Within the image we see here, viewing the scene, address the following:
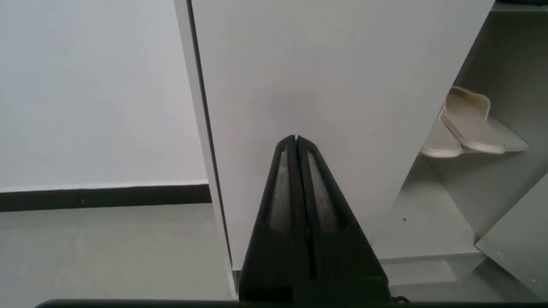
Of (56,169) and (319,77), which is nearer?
(319,77)

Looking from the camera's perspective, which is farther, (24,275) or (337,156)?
(24,275)

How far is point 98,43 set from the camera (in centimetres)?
44.1

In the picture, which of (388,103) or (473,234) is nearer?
(388,103)

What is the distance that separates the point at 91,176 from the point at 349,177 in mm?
580

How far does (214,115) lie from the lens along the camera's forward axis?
246mm

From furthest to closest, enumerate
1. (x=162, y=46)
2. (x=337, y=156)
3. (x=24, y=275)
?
(x=24, y=275) → (x=162, y=46) → (x=337, y=156)

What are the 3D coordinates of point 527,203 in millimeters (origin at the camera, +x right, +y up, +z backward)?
(369, -67, -402)

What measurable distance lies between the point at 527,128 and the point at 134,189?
2.464 ft

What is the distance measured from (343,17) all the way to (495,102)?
41.3 centimetres

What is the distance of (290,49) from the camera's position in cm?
21.4

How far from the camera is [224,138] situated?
26.3cm

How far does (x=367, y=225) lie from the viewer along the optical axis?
0.403 metres

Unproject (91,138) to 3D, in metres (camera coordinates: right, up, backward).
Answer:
(-0.364, 0.038, -0.557)

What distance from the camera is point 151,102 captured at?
0.515m

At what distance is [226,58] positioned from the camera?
21.3 centimetres

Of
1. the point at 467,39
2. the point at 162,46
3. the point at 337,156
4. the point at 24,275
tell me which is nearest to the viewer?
the point at 467,39

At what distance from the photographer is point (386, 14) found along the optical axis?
8.09 inches

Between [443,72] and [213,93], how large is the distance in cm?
19.9

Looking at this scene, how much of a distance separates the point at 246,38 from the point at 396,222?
46.9 centimetres

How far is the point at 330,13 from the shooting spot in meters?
0.200

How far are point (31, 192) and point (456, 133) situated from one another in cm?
86.0

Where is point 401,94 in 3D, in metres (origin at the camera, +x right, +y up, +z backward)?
(0.117, 0.057, -0.255)
